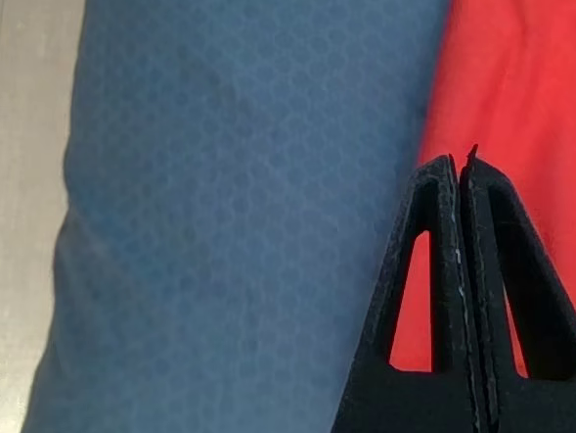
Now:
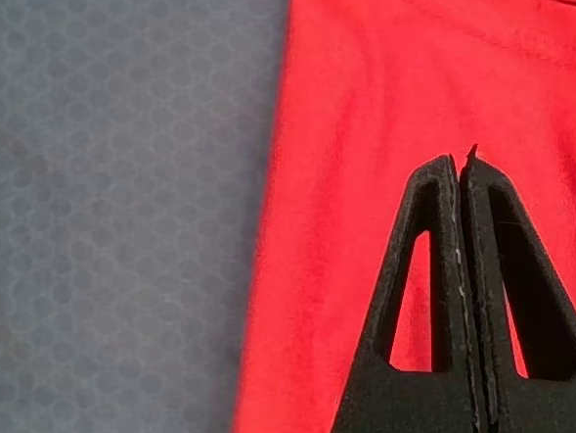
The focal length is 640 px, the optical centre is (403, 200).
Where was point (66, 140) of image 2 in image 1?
[252, 74]
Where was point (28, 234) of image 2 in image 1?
[215, 152]
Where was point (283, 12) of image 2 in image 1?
out of view
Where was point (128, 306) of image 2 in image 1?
[294, 222]
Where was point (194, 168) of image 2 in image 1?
[359, 108]
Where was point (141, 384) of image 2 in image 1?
[299, 290]
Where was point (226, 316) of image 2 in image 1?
[375, 241]
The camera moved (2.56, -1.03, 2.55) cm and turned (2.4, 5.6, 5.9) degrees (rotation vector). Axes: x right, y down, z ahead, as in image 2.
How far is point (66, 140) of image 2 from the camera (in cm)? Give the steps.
In image 1: (252, 74)
Lens distortion: small
Without the rotation = (252, 74) rotated by (-2.4, -5.6, -5.9) degrees = (174, 118)
Parallax in x = 174 - 66 = 108 px
Pixels from centre = 174 - 403 = -229 px
Depth = (focal length * move right - pixels from centre * move ahead) / parallax = (640 * 2.56 - (-229) * 2.55) / 108 = (1638.4 - (-583.95)) / 108 = 2222.35 / 108 = 20.6 cm
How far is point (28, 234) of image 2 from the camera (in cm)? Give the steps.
In image 1: (215, 152)
Lens distortion: small
Without the rotation = (215, 152) rotated by (-2.4, -5.6, -5.9) degrees = (143, 201)
Parallax in x = 143 - 28 = 115 px
Pixels from centre = 143 - 403 = -260 px
Depth = (focal length * move right - pixels from centre * move ahead) / parallax = (640 * 2.56 - (-260) * 2.55) / 115 = (1638.4 - (-663)) / 115 = 2301.4 / 115 = 20.0 cm
